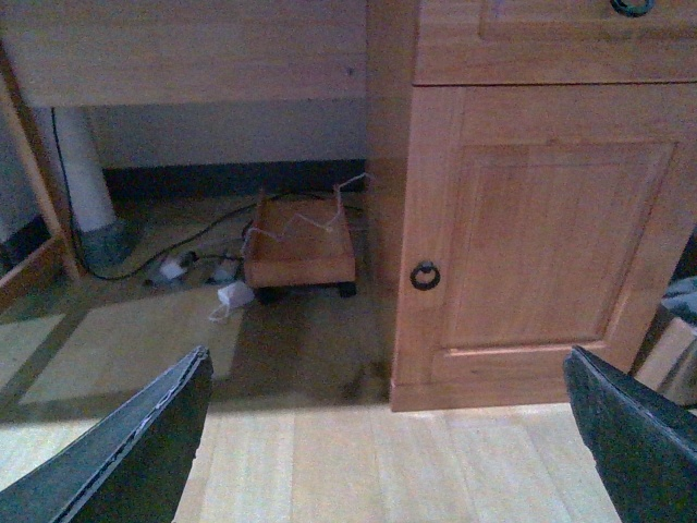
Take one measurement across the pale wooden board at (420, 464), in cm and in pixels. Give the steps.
Actual size: about 12.2 cm
Edges: (380, 471), (456, 459)
Apparent size = sqrt((456 - 380)^2 + (471 - 459)^2) = 77 px
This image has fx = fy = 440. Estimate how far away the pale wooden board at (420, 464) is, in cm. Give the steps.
Depth = focal length * actual size / apparent size = 440 * 12.2 / 77 = 69.7 cm
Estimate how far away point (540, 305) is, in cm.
63.4
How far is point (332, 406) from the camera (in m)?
0.775
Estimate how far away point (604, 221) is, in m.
0.580
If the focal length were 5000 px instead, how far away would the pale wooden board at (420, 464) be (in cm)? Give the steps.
Depth = focal length * actual size / apparent size = 5000 * 12.2 / 77 = 792.2 cm
